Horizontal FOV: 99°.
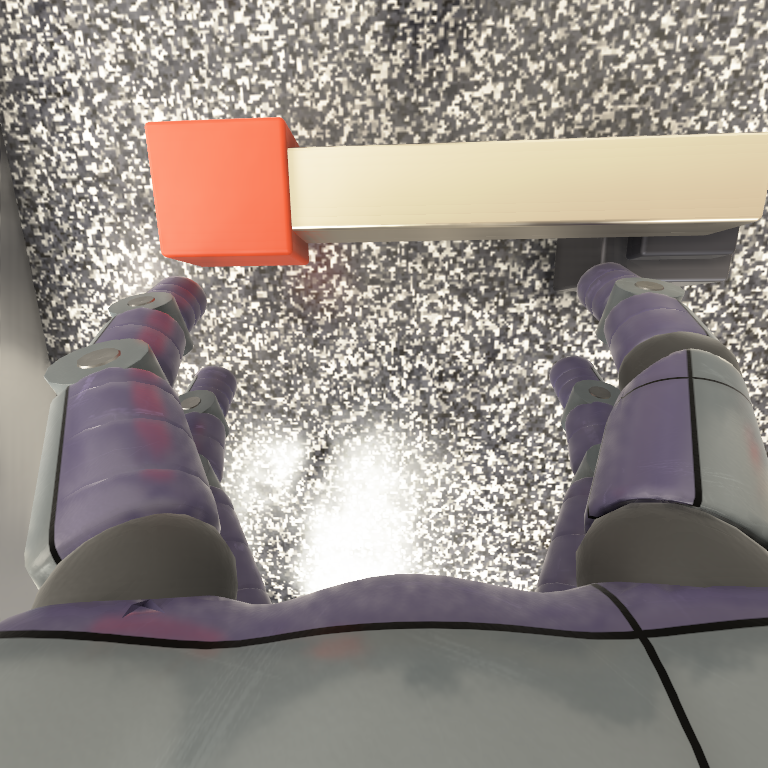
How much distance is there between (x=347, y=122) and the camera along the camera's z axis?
194 millimetres

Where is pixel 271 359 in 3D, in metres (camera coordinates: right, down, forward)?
(-0.076, -0.017, 0.223)

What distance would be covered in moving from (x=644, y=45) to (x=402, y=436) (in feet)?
0.859

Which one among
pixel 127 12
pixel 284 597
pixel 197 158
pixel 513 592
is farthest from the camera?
pixel 284 597

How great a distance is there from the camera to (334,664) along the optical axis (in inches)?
1.00

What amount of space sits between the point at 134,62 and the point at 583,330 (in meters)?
0.314

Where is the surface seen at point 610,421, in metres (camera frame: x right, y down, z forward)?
(0.047, 0.008, 0.068)

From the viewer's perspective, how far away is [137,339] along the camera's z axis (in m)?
0.087

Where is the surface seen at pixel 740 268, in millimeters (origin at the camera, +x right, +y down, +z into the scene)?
(216, -70, 200)

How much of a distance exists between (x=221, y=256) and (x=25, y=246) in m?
0.201

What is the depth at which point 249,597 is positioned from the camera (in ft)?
0.257

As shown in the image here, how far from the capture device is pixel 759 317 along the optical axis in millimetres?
204

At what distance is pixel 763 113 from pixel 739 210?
14.7 centimetres

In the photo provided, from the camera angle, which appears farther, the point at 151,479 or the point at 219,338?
the point at 219,338

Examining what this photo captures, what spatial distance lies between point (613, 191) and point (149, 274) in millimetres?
254

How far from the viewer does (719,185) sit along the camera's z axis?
11.2 cm

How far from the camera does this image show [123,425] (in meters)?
0.058

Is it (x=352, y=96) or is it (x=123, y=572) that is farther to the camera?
(x=352, y=96)

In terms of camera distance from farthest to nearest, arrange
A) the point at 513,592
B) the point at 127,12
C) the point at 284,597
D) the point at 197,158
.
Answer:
1. the point at 284,597
2. the point at 127,12
3. the point at 197,158
4. the point at 513,592

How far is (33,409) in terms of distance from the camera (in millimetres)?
220

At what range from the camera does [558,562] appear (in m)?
0.084

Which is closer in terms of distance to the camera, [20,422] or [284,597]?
[20,422]

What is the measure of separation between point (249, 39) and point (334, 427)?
23.5cm
